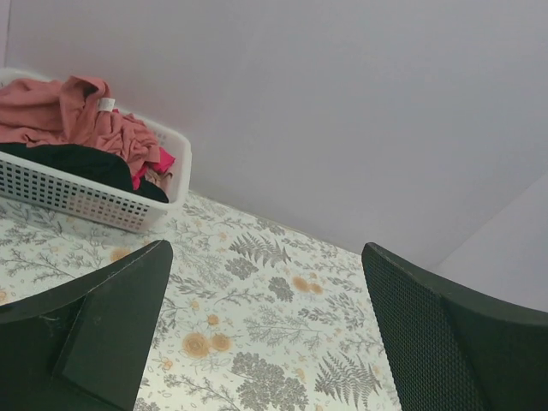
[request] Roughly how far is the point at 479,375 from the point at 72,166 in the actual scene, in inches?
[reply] I get 20.7 inches.
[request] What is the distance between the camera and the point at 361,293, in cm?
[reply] That's 80.1 centimeters.
